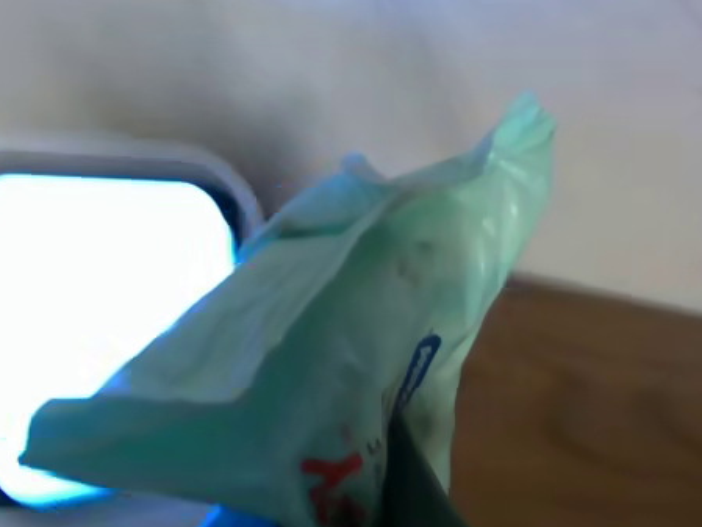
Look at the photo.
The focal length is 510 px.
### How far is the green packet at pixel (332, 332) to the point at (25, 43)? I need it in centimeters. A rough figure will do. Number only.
14

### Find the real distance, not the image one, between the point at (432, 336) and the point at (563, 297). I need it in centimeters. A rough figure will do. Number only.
27

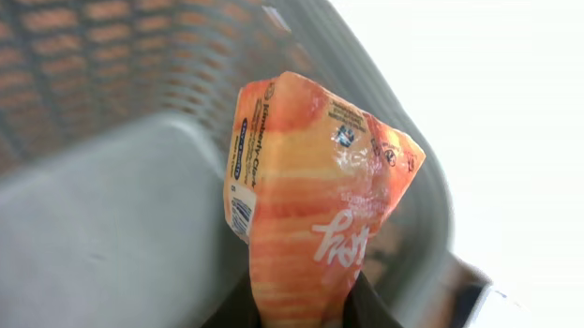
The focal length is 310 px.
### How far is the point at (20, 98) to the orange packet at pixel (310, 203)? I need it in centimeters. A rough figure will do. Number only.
25

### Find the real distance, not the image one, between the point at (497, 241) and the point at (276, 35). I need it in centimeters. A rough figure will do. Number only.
54

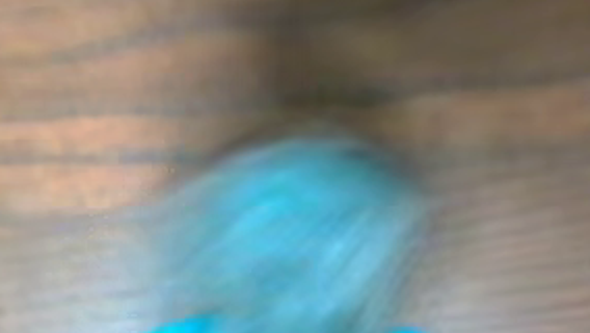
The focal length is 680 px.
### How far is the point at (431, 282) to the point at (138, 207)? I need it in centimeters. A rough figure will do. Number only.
9

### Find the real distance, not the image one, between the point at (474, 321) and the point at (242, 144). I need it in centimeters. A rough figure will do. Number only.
9

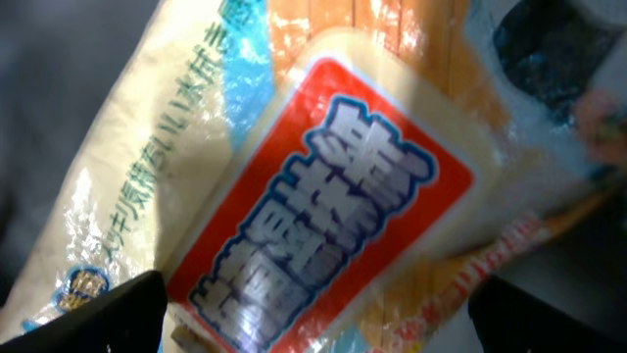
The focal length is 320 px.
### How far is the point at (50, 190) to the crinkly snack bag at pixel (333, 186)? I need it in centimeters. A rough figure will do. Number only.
11

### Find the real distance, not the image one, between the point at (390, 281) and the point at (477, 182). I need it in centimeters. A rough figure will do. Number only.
4

